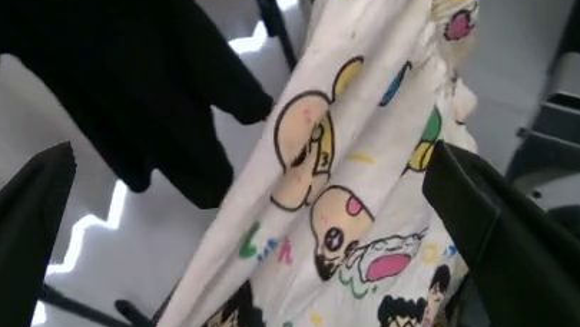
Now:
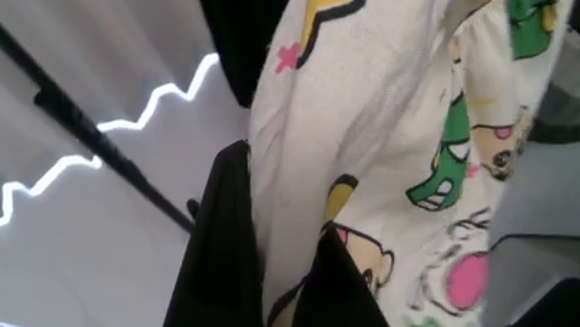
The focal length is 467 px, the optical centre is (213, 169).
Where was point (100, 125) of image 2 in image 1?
hidden
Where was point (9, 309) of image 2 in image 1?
out of view
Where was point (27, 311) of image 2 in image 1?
out of view
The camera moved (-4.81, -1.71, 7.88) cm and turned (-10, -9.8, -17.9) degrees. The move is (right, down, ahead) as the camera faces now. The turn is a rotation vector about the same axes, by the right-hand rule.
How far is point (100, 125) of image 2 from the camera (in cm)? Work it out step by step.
Match in image 1: hidden, so can't triangulate
Depth ≈ 133.4 cm
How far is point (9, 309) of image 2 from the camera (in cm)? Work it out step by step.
Match in image 1: out of view, so can't triangulate
Depth ≈ 126.5 cm
